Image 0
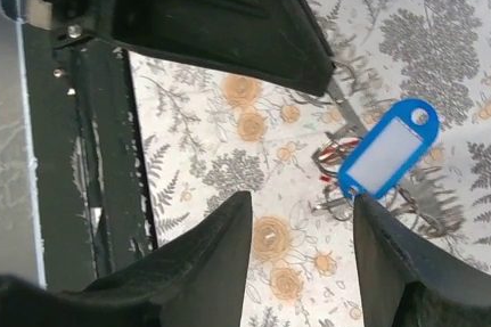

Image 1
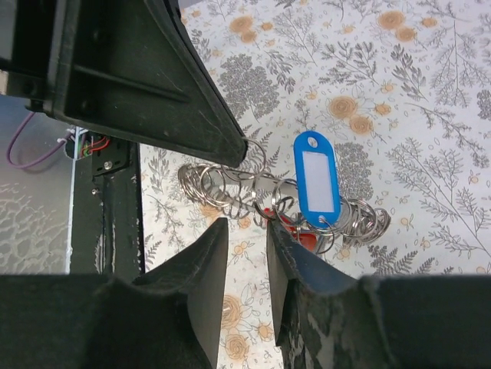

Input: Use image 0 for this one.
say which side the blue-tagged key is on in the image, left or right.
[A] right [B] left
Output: A
